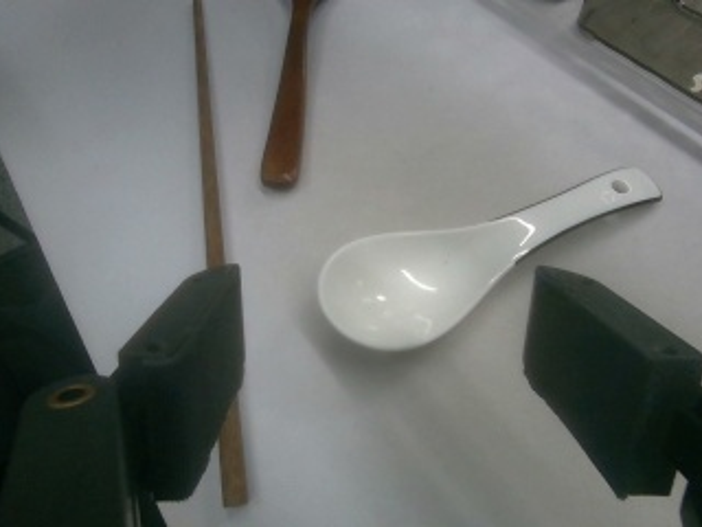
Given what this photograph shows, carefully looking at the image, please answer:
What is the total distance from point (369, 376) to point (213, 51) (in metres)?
0.180

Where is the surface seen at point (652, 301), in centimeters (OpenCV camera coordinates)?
(10.4, 1.3, 16.5)

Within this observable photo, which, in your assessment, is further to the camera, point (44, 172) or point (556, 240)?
point (44, 172)

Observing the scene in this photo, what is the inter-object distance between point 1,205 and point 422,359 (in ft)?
3.940

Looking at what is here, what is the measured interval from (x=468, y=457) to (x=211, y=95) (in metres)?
0.190

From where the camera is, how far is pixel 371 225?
18.8cm

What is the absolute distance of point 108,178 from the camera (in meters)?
0.209

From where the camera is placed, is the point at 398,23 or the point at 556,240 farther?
the point at 398,23

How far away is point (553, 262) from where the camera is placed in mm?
175

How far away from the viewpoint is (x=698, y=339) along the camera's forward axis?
0.159 m

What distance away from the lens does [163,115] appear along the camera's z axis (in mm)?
223

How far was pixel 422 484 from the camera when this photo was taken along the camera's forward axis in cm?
14.7

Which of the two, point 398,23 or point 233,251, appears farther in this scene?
point 398,23

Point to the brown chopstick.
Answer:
(211, 220)

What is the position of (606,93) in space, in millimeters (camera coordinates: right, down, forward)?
(110, -73, 206)

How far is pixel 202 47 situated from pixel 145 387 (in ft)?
0.723

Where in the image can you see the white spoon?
(448, 264)

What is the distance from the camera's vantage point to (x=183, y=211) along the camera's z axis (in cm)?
19.8

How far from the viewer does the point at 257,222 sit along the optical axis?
19.3 centimetres
